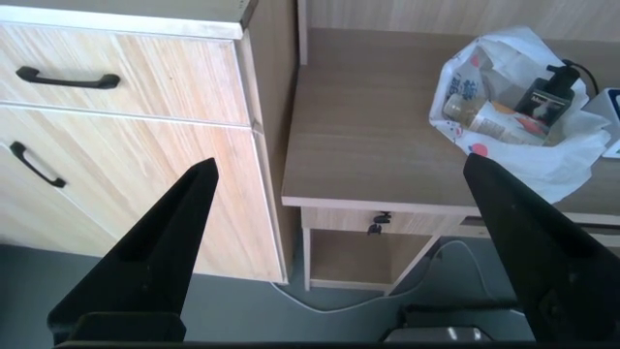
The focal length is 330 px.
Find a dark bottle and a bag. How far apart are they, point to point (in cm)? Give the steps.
Dark bottle: pixel (545, 102), depth ≈ 51.8 cm
Bag: pixel (491, 72), depth ≈ 63.3 cm
Gap across the image ≈ 9.0 cm
Depth gap = 63.3 - 51.8 = 11.5 cm
Total distance = √(gap across the image² + depth gap²) = √(9.0² + 11.5²) = 14.6 cm
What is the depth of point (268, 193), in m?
0.592
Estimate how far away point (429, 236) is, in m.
0.700
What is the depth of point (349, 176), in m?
0.532
